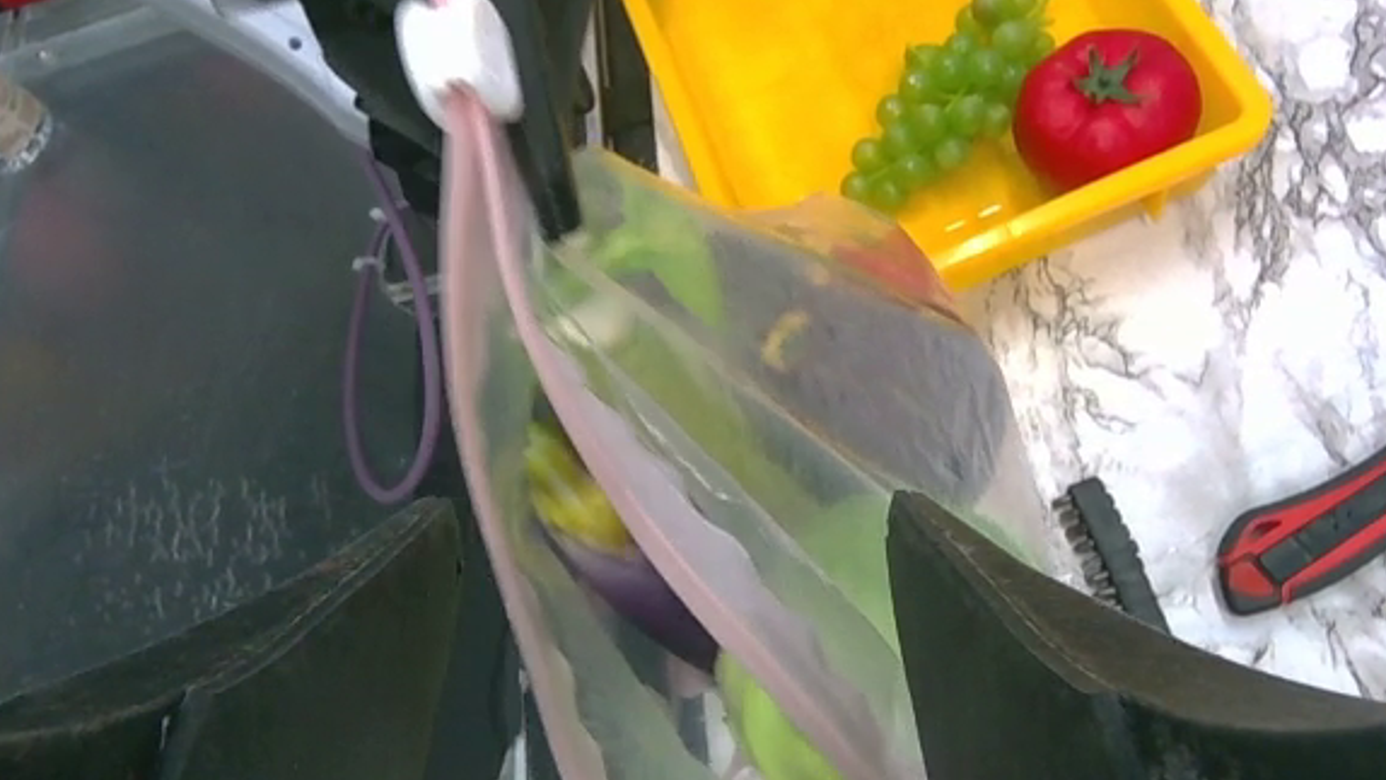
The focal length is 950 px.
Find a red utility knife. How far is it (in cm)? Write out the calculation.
Location: (1295, 546)
Edges: (1337, 478), (1380, 554)
Apparent size = √((1380 − 1337)² + (554 − 478)²) = 87 px
True size ≈ 3.3 cm
Depth = focal length × true size ÷ apparent size = 950 × 3.3 ÷ 87 = 36.0 cm
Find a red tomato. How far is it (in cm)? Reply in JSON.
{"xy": [1114, 100], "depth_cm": 42.3}
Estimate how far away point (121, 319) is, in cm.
63.9
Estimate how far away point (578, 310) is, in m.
0.133
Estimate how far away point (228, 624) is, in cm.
9.3
